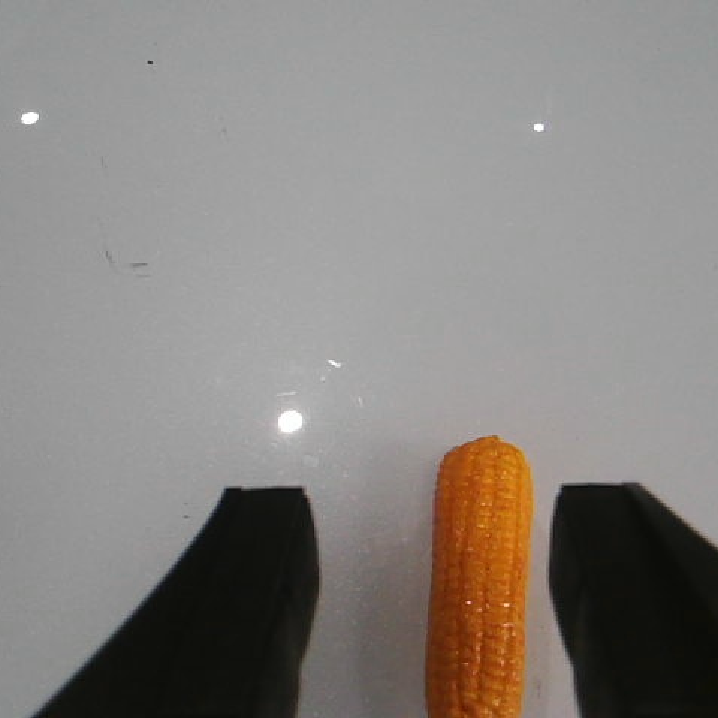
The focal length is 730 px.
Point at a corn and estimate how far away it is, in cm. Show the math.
Position in the image: (485, 489)
Endpoints: (433, 575), (526, 580)
Apparent size = sqrt((526 - 433)^2 + (580 - 575)^2) = 93 px
Real size: about 3.8 cm
Distance from the camera = focal length * real size / apparent size = 730 * 3.8 / 93 = 29.8 cm
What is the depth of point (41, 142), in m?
0.533
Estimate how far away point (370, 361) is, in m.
0.413
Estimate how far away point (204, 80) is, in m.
0.575
